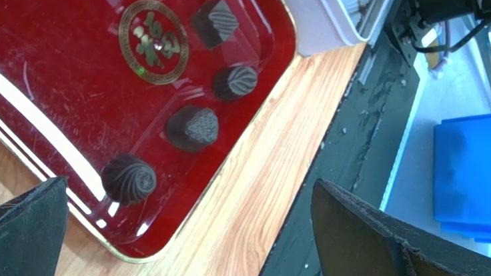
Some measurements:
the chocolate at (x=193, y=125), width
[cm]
Roughly 3cm.
